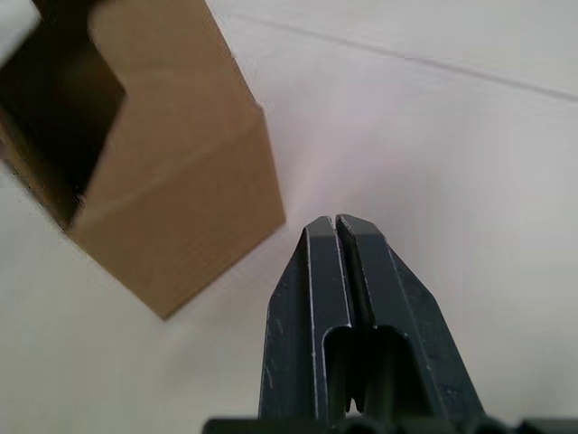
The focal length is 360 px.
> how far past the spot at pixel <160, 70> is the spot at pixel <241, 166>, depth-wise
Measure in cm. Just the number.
3.4
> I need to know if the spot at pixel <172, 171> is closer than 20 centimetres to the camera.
Yes
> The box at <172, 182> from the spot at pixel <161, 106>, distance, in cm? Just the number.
2.4
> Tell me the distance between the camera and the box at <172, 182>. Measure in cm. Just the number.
11.4
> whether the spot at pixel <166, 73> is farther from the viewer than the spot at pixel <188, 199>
No
